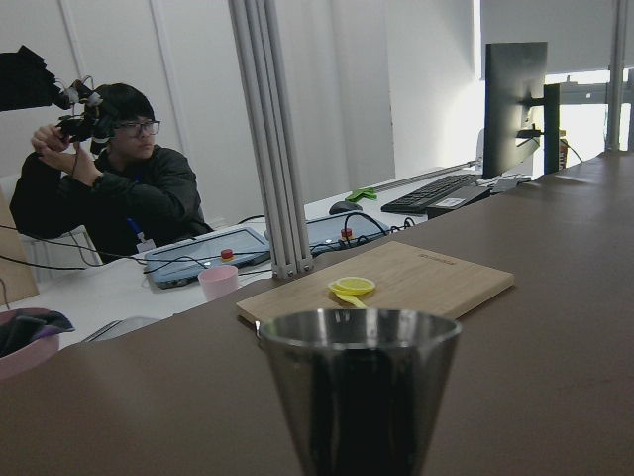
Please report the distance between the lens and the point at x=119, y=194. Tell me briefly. The depth of the point at x=119, y=194 is 1.374 metres.
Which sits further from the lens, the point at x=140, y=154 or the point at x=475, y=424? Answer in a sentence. Of the two, the point at x=475, y=424 and the point at x=140, y=154, the farther is the point at x=140, y=154.
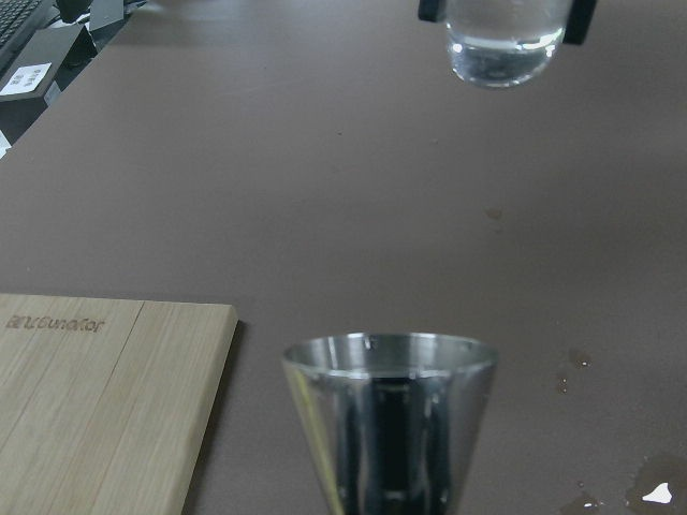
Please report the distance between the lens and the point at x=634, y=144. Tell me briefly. The depth of the point at x=634, y=144 is 0.450 metres.
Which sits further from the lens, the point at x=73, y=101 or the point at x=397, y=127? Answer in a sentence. Of the two, the point at x=397, y=127 and the point at x=73, y=101, the farther is the point at x=73, y=101.
